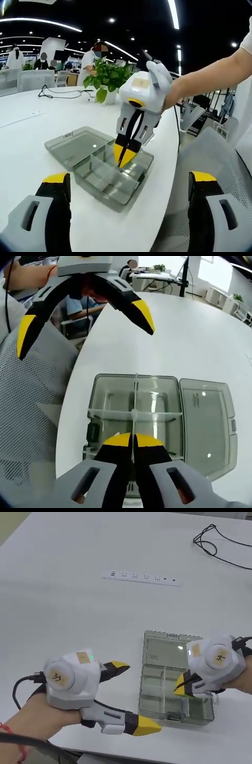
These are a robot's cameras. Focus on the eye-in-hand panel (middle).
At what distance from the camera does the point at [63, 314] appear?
68.0 centimetres
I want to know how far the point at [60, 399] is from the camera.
21.3 centimetres
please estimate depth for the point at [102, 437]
15.1 centimetres
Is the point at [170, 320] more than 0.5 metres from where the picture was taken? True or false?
false
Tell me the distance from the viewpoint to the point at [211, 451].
10.2 centimetres
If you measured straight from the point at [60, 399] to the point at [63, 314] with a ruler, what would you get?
84.5 centimetres
